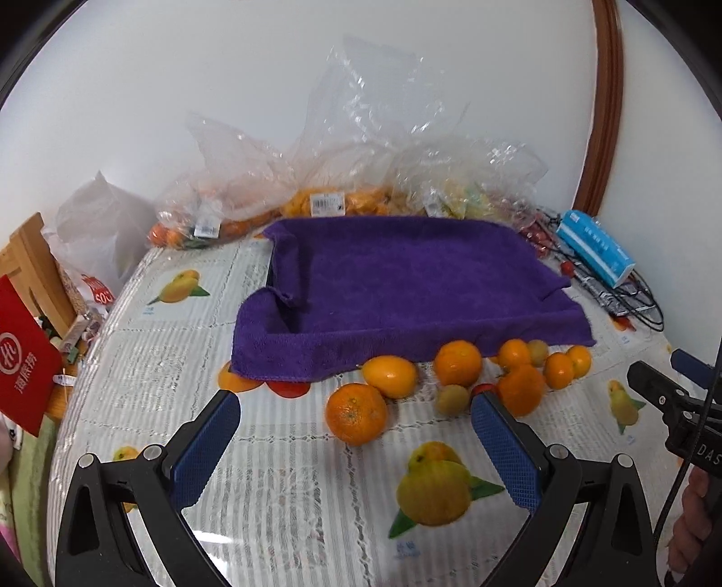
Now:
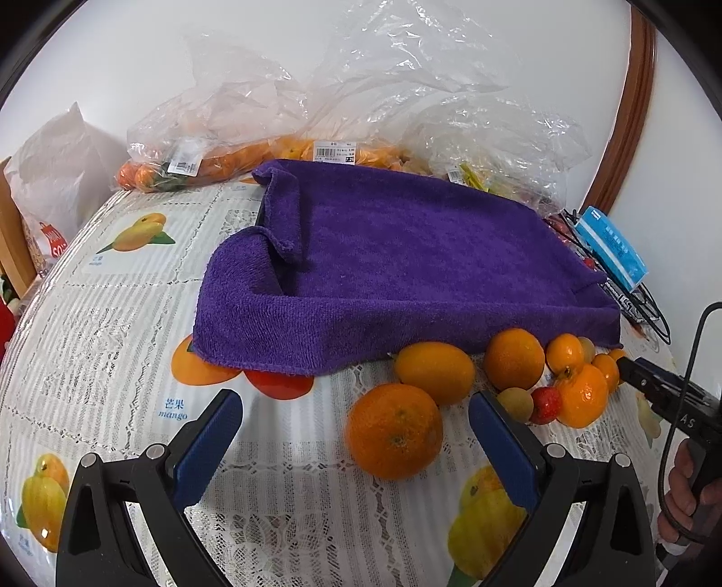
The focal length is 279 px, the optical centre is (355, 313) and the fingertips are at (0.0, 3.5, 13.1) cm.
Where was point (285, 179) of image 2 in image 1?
[286, 240]
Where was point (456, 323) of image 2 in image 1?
[410, 340]
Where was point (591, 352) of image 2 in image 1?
[543, 352]
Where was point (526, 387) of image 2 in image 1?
[465, 385]
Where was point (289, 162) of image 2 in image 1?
[291, 221]
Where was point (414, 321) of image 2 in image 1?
[373, 343]
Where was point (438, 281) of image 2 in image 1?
[406, 308]
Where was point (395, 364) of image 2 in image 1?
[362, 372]
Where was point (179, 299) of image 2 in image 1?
[219, 337]
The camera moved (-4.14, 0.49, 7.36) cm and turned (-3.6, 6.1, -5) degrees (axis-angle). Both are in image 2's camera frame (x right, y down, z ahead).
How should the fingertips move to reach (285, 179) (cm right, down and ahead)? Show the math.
Match in image 1: (286, 240)
Lens distortion: too large to triangulate
Estimated depth ≈ 20.9 cm
Right of the camera ≈ -5.9 cm
Down from the camera ≈ -11.2 cm
From the fingertips = (right, down, depth) - fingertips = (-5.9, -11.2, 20.9) - (0.0, 3.5, 13.1) = (-5.9, -14.7, 7.8) cm
Would the fingertips close on that exact spot? no
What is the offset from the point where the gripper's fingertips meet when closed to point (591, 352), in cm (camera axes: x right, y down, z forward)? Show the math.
Match in image 1: (543, 352)
Lens distortion: too large to triangulate
Estimated depth ≈ 16.4 cm
Right of the camera ≈ 19.3 cm
Down from the camera ≈ 3.2 cm
From the fingertips = (right, down, depth) - fingertips = (19.3, 3.2, 16.4) - (0.0, 3.5, 13.1) = (19.3, -0.3, 3.3) cm
Would the fingertips close on that exact spot? no
